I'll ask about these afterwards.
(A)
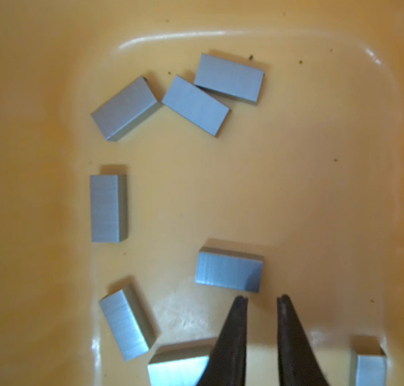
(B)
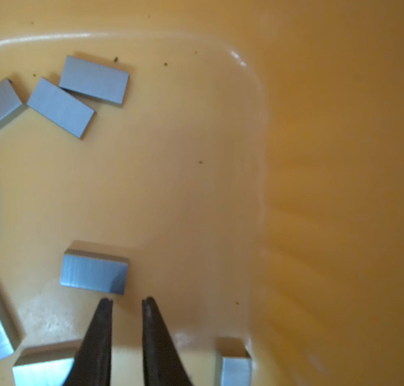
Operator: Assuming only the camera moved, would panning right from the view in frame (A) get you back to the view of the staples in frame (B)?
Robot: Yes
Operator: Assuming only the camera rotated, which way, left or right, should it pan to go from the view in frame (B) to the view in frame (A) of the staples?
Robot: Left
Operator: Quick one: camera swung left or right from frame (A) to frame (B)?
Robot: Right
